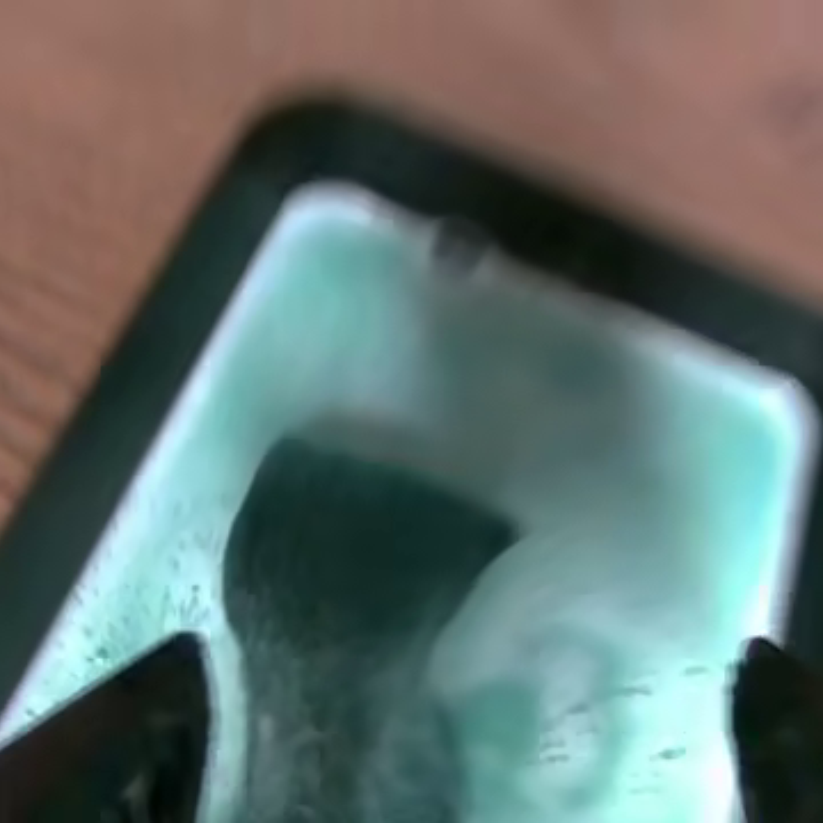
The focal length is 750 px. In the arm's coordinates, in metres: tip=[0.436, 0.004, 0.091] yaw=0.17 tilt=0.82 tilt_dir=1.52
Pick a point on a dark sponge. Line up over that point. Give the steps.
Dark sponge: pixel (341, 574)
Where the gripper would land: (376, 672)
Offset right in the picture ≈ -0.010 m
Offset up in the picture ≈ 0.024 m
Picture right, in the arm's axes = (cos(yaw), sin(yaw)) = (cos(0.17), sin(0.17)) = (0.986, 0.169)
Picture up, in the arm's axes = (-sin(yaw), cos(yaw)) = (-0.169, 0.986)
Move = offset right · picture right + offset up · picture up = -0.010 · (0.986, 0.169) + 0.024 · (-0.169, 0.986) = (-0.014, 0.022) m
Target = tip + move = (0.436, 0.004) + (-0.014, 0.022) = (0.422, 0.026) m
Length of the move = √((-0.014)² + 0.022²) = 0.026 m
Lined up already (within 0.02 m)? 0.026 ≥ 0.02, so no
